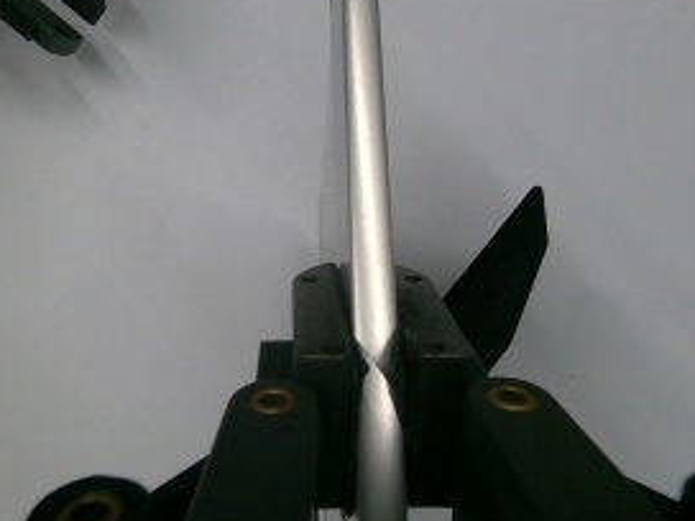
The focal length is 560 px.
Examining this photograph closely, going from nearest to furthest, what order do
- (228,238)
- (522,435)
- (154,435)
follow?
(522,435)
(154,435)
(228,238)

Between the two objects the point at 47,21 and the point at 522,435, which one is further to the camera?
the point at 47,21

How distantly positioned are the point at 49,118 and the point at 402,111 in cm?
19.1

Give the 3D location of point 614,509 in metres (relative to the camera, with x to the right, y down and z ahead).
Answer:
(0.025, 0.024, 0.054)

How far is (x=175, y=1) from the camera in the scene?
315 mm

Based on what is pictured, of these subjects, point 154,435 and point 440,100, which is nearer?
point 154,435

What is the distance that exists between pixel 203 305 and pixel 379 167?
0.190 metres

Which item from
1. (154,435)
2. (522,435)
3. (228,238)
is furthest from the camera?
(228,238)

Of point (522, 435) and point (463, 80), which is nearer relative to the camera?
point (522, 435)

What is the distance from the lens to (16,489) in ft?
0.784

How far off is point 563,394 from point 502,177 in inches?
4.13

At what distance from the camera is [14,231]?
0.903 feet

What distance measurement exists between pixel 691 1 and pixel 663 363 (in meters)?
0.194

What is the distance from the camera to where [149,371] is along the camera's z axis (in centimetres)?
25.2

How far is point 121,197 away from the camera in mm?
279

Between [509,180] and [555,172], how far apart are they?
2.2cm

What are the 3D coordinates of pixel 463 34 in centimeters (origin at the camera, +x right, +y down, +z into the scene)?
(6.1, -12.1, 30.2)

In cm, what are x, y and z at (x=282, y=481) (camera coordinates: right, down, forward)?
(-0.7, 2.3, 5.6)

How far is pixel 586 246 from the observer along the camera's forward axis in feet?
0.872

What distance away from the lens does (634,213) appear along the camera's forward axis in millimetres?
270

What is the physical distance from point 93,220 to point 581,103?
25.4 cm

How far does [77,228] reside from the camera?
275 millimetres

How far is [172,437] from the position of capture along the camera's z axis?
24.3 centimetres
